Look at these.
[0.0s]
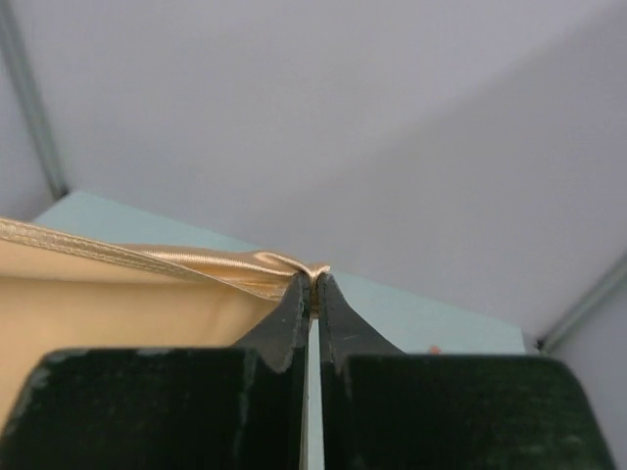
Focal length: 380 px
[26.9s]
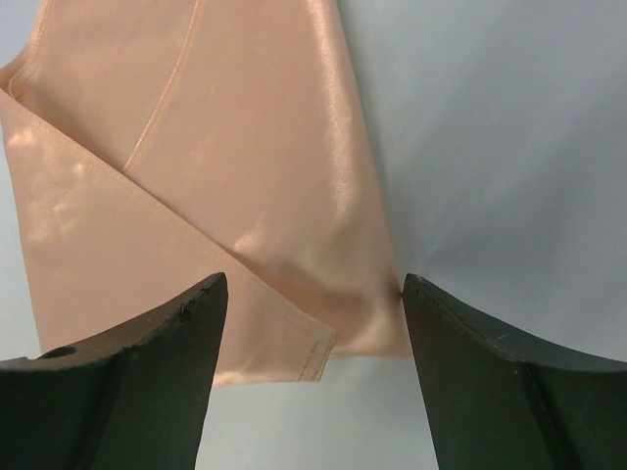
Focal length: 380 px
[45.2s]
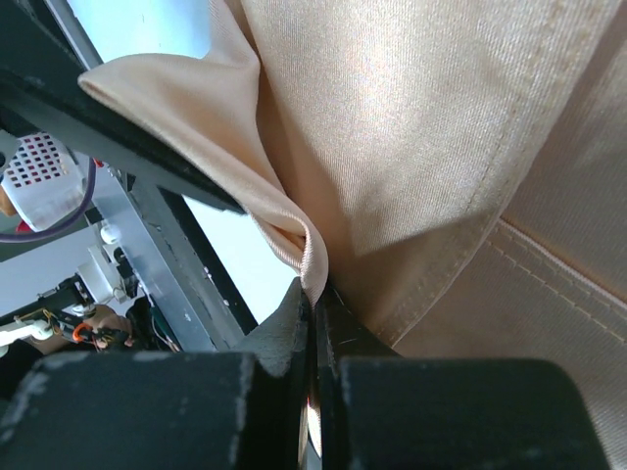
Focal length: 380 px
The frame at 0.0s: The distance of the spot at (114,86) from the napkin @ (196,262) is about 69.7 cm.
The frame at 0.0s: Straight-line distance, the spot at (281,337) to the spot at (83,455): 5.8 cm.
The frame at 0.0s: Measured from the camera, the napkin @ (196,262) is 18.5 cm away.
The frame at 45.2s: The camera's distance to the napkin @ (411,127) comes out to 8.7 cm.
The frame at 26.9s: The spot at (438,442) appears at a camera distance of 11.0 cm.
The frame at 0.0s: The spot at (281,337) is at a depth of 8.5 cm.
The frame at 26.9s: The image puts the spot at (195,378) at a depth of 11.2 cm.
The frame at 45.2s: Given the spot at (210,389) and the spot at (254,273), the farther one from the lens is the spot at (254,273).
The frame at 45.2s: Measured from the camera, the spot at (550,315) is 8.1 cm away.
